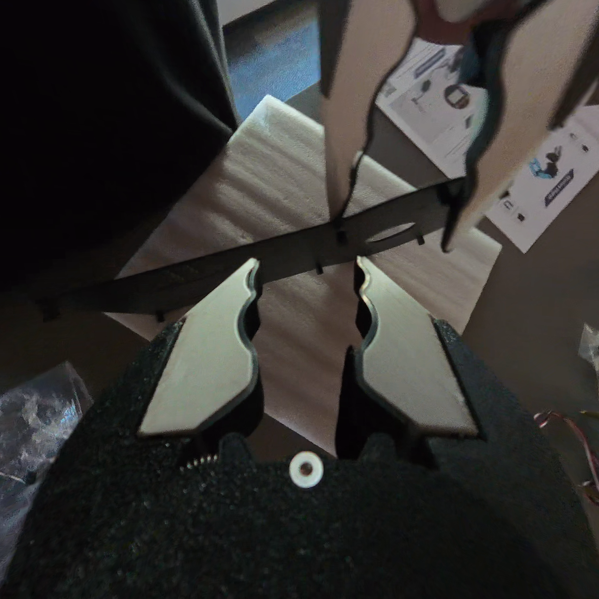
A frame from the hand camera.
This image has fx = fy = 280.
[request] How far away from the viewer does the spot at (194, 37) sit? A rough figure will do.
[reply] Somewhere near 20 cm.
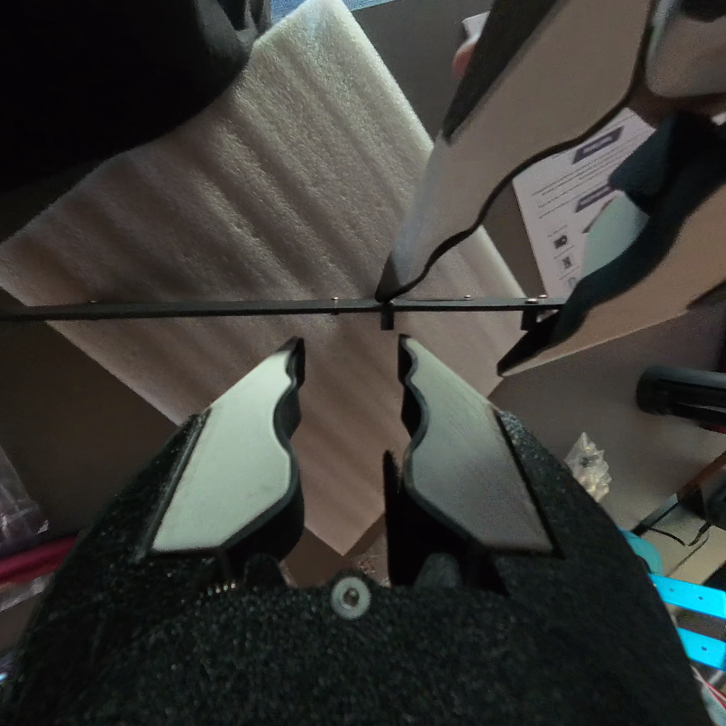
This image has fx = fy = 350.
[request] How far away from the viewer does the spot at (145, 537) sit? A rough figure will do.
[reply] Somewhere near 6 cm.
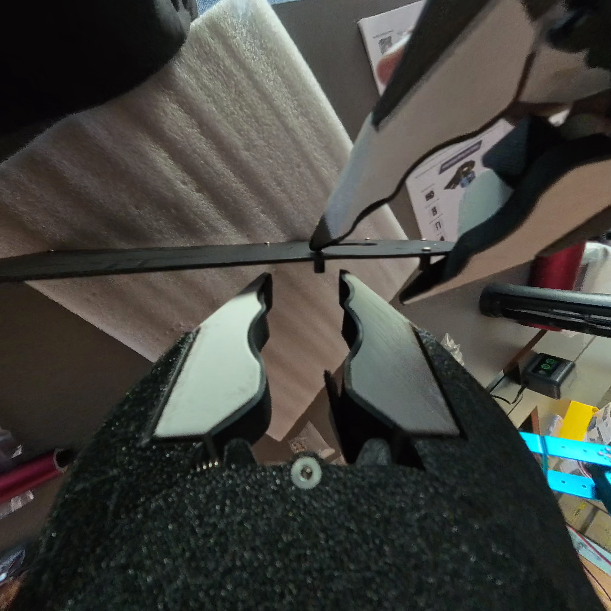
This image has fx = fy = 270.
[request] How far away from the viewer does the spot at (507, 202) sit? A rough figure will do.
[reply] Somewhere near 11 cm.
